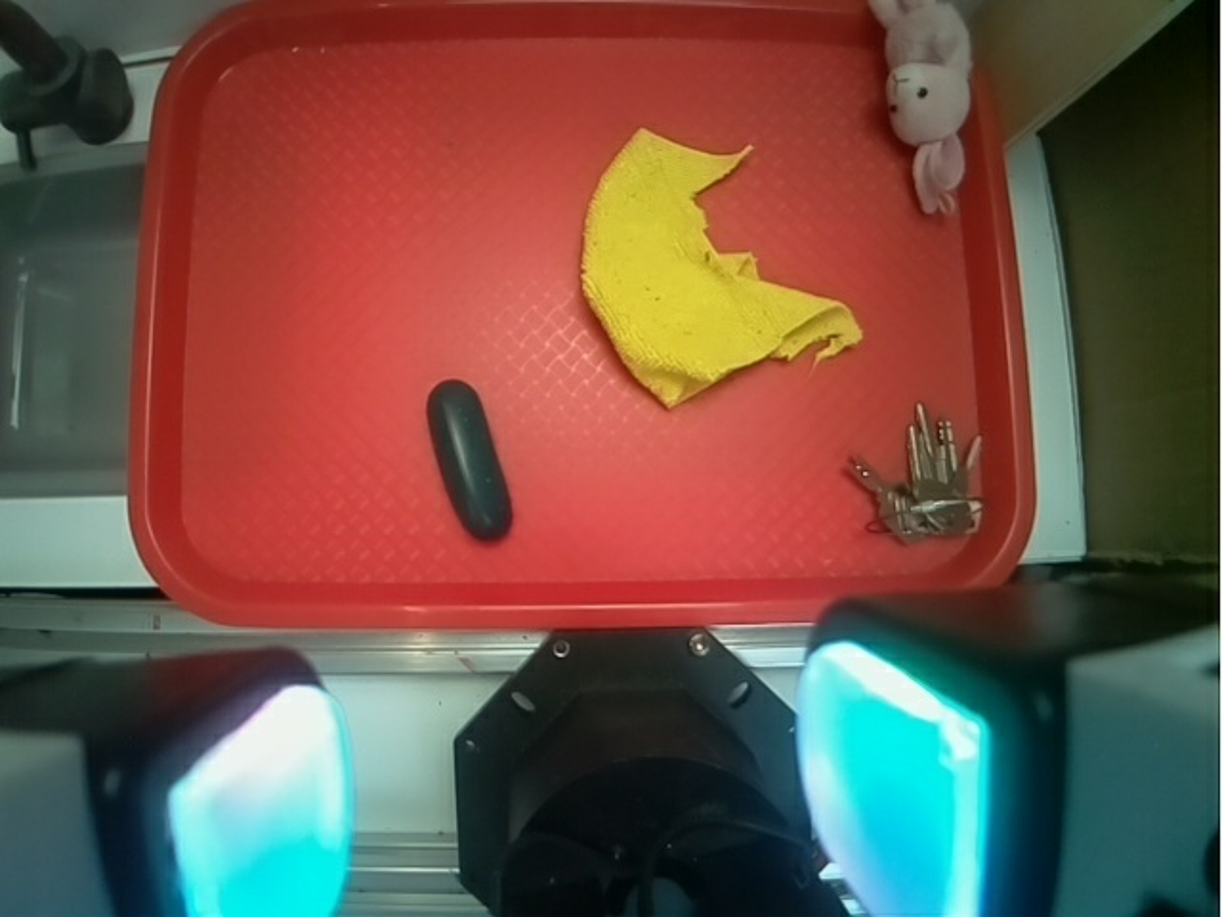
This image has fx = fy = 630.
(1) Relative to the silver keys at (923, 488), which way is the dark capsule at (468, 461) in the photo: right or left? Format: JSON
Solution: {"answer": "left"}
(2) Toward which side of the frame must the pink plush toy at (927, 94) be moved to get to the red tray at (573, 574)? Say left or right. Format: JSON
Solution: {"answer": "left"}
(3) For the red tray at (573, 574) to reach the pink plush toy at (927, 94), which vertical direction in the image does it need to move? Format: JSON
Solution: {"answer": "up"}
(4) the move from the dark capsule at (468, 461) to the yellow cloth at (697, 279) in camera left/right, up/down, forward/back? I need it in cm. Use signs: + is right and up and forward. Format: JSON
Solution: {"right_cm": 9.8, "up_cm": 7.8, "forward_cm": 0.3}
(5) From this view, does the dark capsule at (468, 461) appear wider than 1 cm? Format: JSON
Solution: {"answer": true}
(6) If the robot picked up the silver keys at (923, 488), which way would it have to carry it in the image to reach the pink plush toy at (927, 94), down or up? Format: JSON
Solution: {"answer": "up"}
